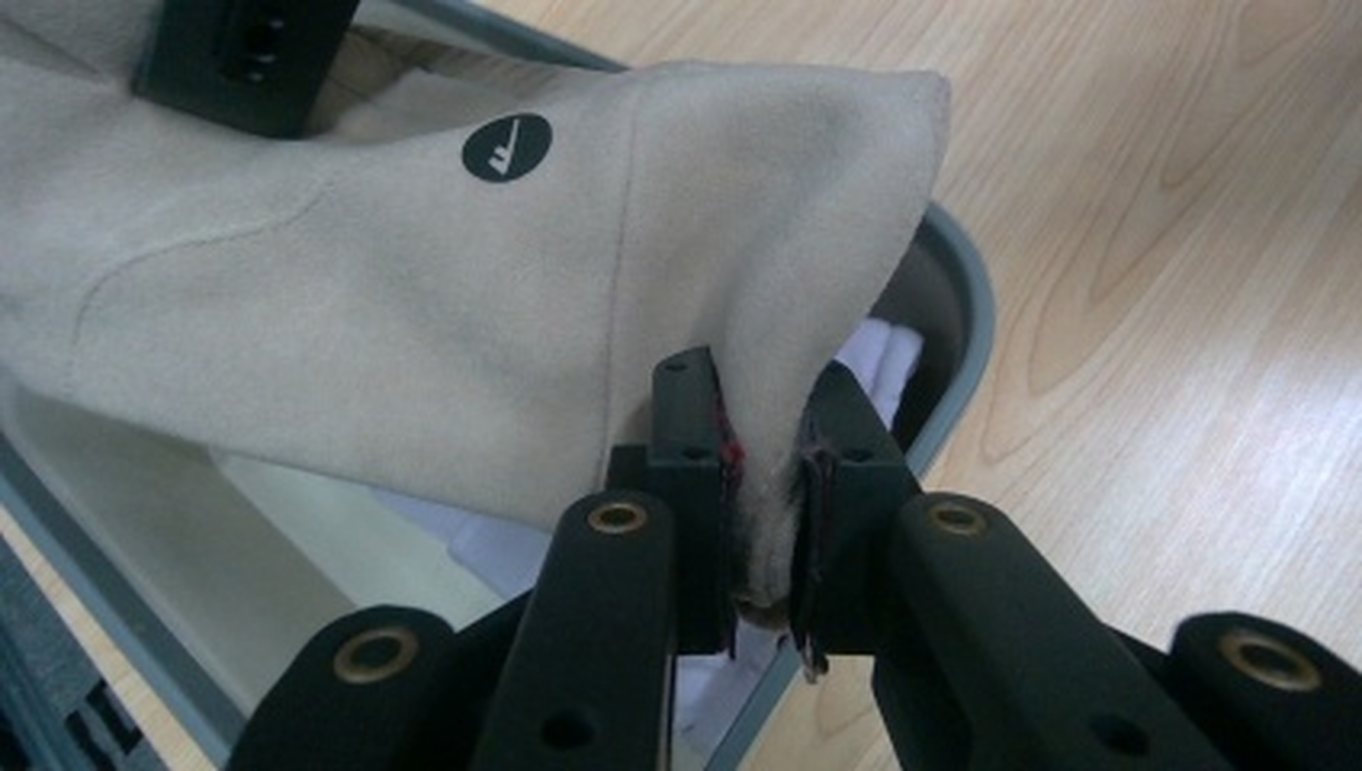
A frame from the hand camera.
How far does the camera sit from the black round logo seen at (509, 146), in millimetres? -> Approx. 122 millimetres.
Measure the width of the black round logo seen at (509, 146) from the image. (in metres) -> Approx. 0.016 metres.
